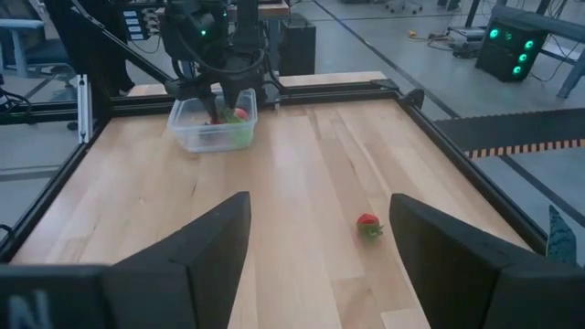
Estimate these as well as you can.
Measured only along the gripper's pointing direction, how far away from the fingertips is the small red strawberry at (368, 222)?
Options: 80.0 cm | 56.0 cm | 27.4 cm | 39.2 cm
27.4 cm
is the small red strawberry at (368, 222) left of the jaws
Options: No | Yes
No
